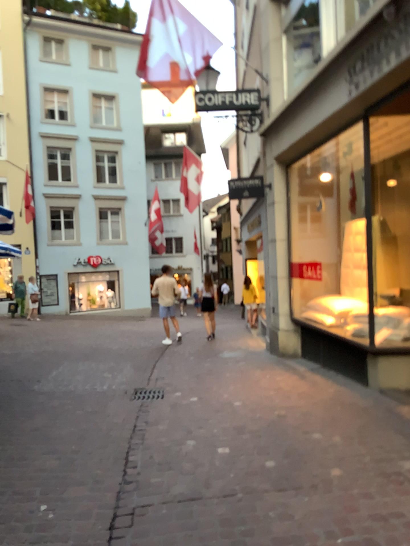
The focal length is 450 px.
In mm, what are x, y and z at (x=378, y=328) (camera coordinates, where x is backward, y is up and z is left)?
(-4605, -631, -1783)

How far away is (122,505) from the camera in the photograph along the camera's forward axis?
2.65 meters

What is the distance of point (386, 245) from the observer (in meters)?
4.61

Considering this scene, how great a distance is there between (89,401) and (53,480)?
1.67 metres

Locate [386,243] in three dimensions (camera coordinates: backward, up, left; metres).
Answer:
(-4.61, 0.25, -1.87)

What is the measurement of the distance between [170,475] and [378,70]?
3.62m

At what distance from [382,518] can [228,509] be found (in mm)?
814

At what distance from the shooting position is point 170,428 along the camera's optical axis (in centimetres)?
385

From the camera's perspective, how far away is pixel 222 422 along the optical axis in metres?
3.91

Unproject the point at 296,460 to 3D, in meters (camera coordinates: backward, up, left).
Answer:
(-3.08, -1.33, -0.64)

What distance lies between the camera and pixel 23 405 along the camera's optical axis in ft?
14.8

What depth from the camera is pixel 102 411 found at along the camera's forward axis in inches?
171

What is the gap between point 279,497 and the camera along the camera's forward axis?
2.63 m

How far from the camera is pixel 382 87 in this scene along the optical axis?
3879mm

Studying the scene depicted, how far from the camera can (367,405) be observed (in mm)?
4062

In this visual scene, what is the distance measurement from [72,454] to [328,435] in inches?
77.3
